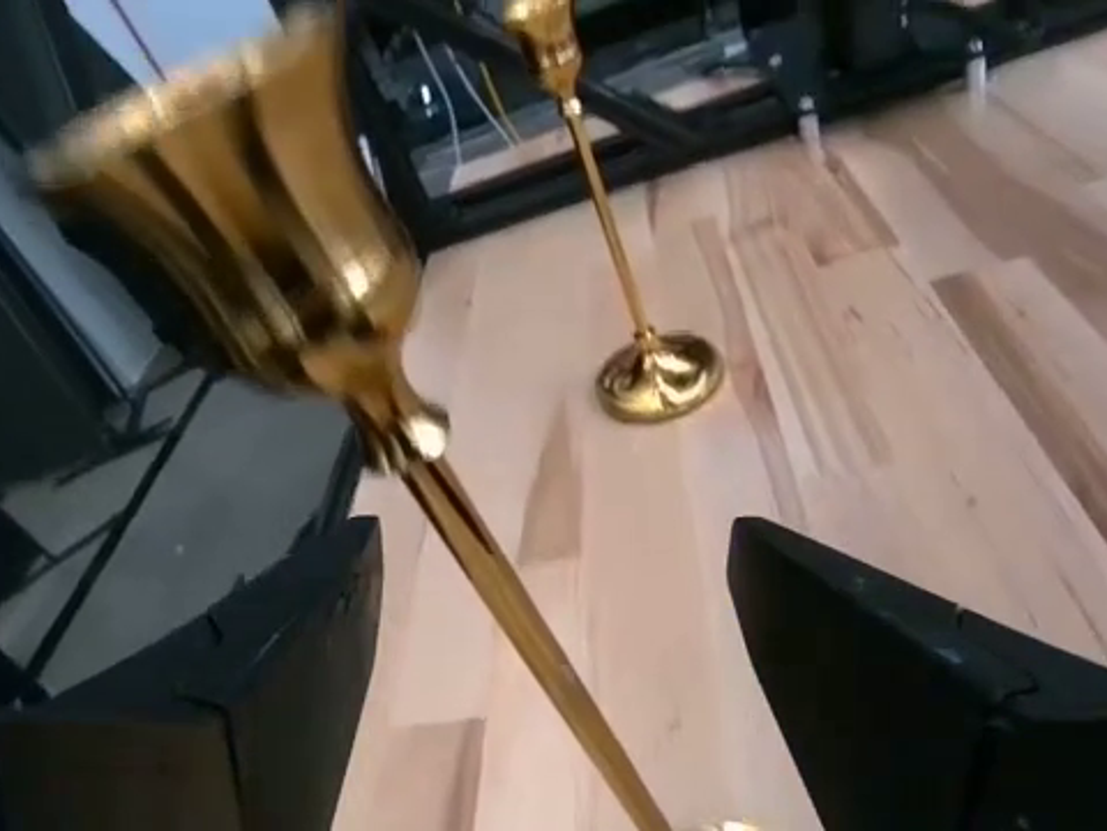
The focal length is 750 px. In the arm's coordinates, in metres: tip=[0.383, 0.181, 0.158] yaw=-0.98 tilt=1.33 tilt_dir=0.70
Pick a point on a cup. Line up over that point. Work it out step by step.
Cup: pixel (238, 160)
Spot straight below the gripper: (571, 541)
Error right in the picture ~ -0.008 m
Error up in the picture ~ -0.009 m, after correcting for the viewing angle (in raw pixels, the point is above the landing spot)
Picture right, in the arm's axes = (cos(yaw), sin(yaw)) = (cos(-0.98), sin(-0.98)) = (0.557, -0.830)
Picture up, in the arm's axes = (-sin(yaw), cos(yaw)) = (0.830, 0.557)
Move = error right * picture right + error up * picture up = -0.008 * (0.557, -0.830) + (-0.009) * (0.830, 0.557) = (-0.012, 0.002) m
Goal = tip + move = (0.383, 0.181) + (-0.012, 0.002) = (0.371, 0.183) m
Distance to move = sqrt((-0.012)**2 + 0.002**2) = 0.012 m
Lined up before moving (within 0.02 m)? 0.012 < 0.02, so yes
